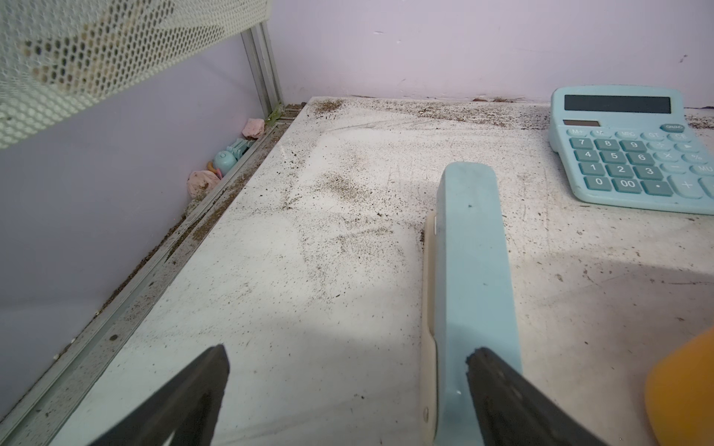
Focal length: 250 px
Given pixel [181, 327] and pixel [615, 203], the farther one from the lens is pixel [615, 203].
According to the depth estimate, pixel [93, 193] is 228 mm from the camera.
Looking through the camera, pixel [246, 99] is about 406 mm away.
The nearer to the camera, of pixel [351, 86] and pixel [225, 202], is pixel [225, 202].
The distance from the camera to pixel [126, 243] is 260 mm.
